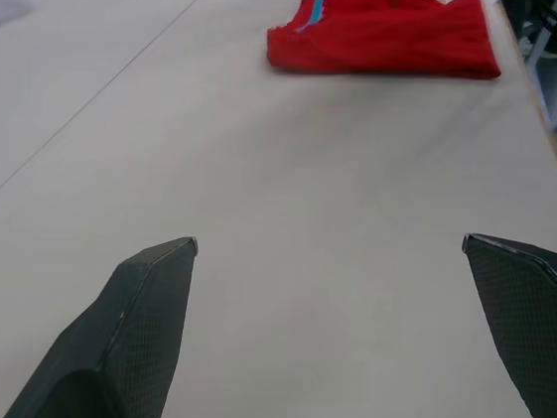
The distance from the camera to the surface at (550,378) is 67mm.
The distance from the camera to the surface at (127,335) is 61mm.
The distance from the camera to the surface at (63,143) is 261mm.
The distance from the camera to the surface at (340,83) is 310mm.
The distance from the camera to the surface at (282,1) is 439mm.
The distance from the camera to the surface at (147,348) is 69mm.
